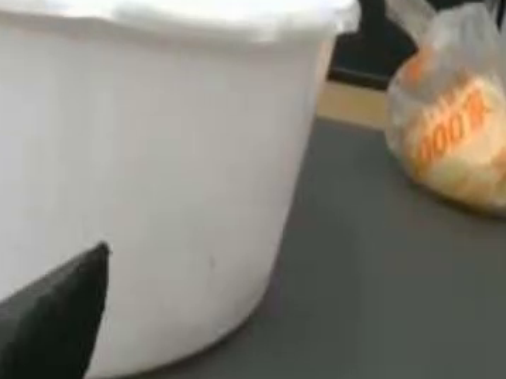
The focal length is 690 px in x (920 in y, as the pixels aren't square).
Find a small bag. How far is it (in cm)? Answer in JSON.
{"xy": [465, 139], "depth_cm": 39.3}
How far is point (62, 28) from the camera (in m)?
0.156
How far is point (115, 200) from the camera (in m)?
0.183
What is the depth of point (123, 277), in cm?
19.7
